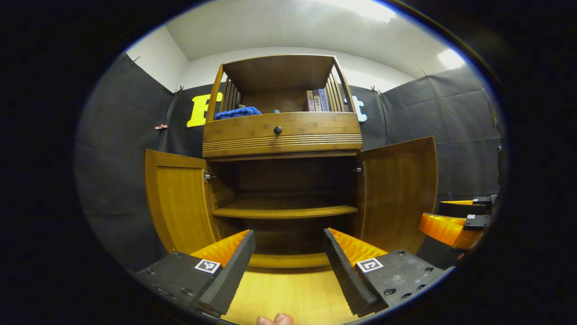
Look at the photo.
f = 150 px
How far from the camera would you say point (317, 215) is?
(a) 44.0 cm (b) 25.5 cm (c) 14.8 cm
(a)
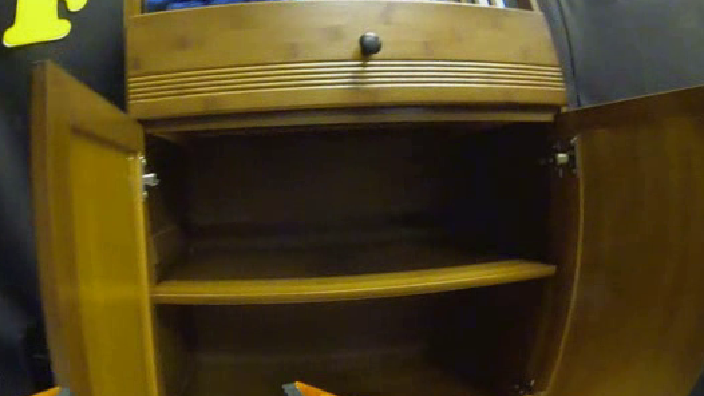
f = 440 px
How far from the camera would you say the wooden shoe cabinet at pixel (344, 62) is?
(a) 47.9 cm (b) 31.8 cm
(a)
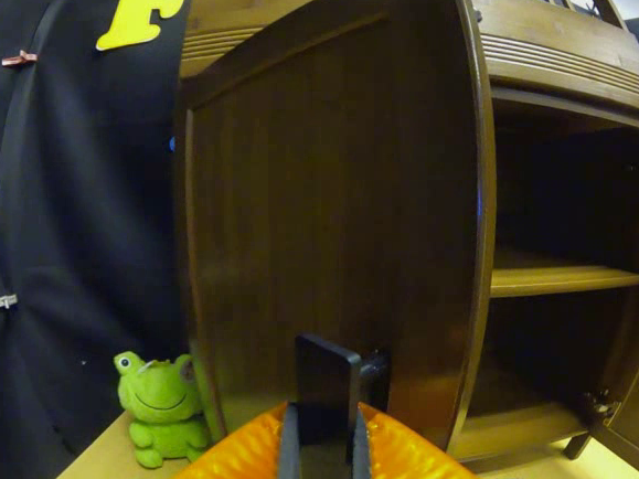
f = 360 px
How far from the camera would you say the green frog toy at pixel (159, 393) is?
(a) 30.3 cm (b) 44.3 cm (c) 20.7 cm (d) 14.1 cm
(b)
